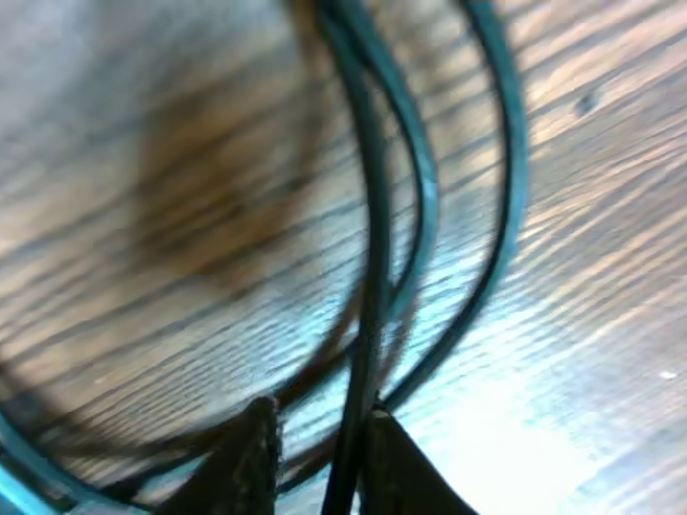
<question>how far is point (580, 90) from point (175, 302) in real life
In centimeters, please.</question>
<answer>10.5 cm</answer>
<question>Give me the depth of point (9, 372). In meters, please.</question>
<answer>0.109 m</answer>
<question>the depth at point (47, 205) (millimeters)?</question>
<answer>96 mm</answer>
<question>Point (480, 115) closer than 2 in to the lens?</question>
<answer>no</answer>
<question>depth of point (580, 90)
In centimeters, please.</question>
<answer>10.6 cm</answer>
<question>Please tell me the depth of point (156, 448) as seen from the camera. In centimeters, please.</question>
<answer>12.5 cm</answer>
